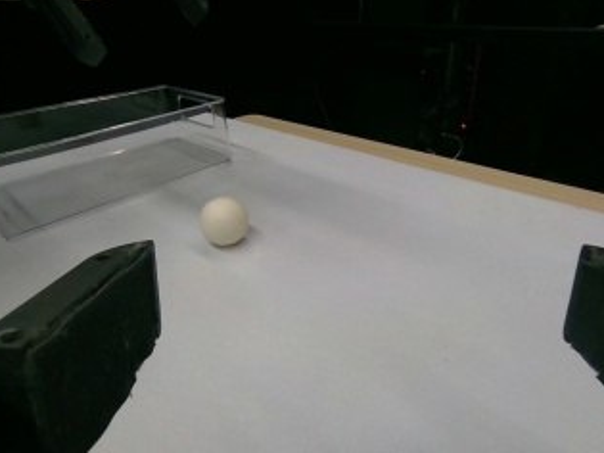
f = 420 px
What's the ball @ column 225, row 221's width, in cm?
Approx. 3.8 cm
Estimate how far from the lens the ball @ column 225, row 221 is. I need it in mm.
Approx. 330 mm
